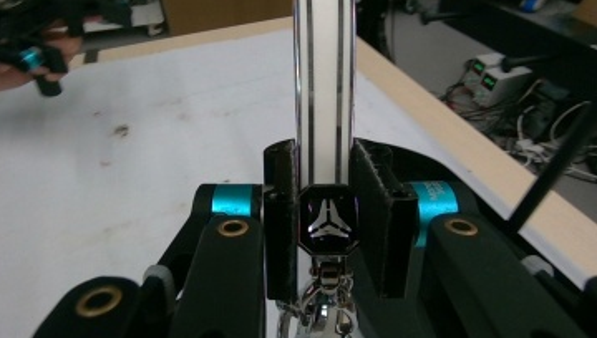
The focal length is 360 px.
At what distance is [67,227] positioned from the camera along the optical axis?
32.5cm

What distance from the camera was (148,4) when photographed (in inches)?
80.25

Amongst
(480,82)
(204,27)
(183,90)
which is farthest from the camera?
(204,27)

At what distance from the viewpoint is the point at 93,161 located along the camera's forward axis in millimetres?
385

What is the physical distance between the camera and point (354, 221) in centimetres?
9.0

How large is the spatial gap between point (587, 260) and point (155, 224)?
0.406 m

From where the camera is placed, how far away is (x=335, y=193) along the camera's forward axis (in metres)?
0.089

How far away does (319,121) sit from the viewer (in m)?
0.083

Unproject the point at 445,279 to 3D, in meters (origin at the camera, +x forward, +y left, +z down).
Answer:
(0.062, -0.025, 0.019)

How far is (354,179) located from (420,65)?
6.744ft

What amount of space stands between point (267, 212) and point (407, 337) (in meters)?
0.242

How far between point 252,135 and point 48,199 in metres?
0.219

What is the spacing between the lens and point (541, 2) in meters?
2.414

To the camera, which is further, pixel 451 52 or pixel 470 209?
pixel 451 52

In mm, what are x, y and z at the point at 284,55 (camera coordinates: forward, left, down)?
(562, 22, -180)

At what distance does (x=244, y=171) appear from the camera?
1.259 feet

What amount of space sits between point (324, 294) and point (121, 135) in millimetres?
397

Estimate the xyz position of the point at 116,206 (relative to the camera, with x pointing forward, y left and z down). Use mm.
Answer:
(344, 176, 36)

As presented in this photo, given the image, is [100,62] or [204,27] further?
[204,27]

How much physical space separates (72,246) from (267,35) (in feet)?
1.460

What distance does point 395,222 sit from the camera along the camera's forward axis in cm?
7.4

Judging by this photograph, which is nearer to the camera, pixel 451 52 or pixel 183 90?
pixel 183 90

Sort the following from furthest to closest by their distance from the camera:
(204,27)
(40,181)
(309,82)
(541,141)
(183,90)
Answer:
(204,27) > (541,141) > (183,90) > (40,181) > (309,82)
